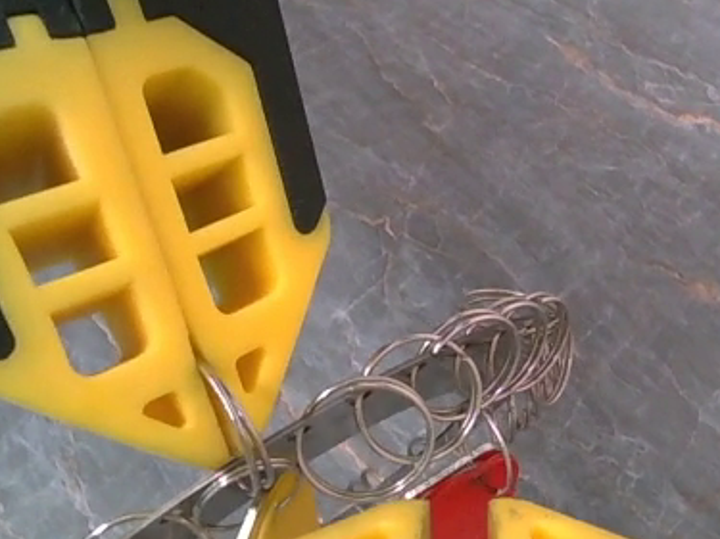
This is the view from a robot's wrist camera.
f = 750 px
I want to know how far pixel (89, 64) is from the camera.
It's 94 millimeters away.
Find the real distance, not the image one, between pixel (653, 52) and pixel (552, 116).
87 millimeters or so.
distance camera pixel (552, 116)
It's roughly 392 millimeters from the lens.
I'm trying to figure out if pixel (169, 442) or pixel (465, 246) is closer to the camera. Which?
Pixel (169, 442).
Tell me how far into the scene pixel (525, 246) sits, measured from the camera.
About 345 millimeters from the camera.
